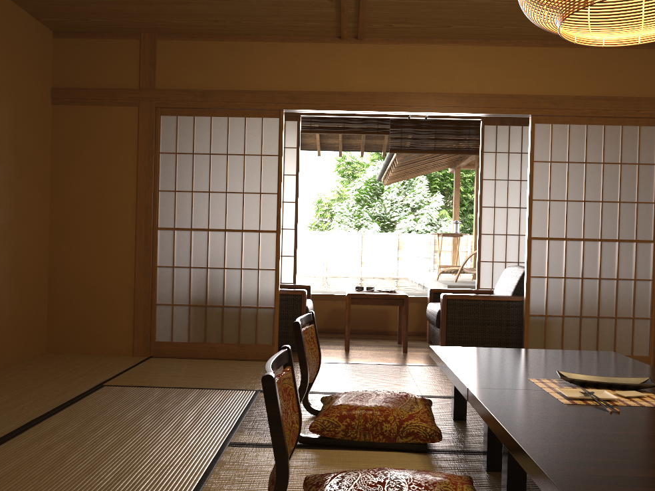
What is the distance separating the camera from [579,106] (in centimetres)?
448

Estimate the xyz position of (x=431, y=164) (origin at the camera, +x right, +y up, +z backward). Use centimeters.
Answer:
(173, 135, -984)

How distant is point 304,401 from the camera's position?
3.05 meters

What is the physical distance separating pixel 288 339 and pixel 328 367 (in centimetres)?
66

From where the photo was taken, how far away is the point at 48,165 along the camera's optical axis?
458 cm

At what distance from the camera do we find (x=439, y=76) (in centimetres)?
452

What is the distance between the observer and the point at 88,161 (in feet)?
15.1

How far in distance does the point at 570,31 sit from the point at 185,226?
6.54 metres

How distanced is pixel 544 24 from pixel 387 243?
9.95 meters

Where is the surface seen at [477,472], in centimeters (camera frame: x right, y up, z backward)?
(59, -90, -231)

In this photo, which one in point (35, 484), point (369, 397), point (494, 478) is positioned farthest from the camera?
point (369, 397)

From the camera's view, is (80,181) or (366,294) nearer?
(80,181)

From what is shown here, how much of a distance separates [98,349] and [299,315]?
5.24 feet

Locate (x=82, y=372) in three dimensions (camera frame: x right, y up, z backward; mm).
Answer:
(-1644, -854, -3954)

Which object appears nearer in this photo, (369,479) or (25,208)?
(369,479)

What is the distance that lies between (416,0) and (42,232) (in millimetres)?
3191

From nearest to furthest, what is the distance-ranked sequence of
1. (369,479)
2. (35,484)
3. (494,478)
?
1. (369,479)
2. (35,484)
3. (494,478)

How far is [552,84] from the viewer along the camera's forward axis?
450 centimetres

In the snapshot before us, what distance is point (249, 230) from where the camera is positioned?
4576 millimetres

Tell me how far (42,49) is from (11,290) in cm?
182

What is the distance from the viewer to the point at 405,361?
464 centimetres

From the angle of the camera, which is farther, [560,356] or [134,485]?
[560,356]

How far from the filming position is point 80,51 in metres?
4.61
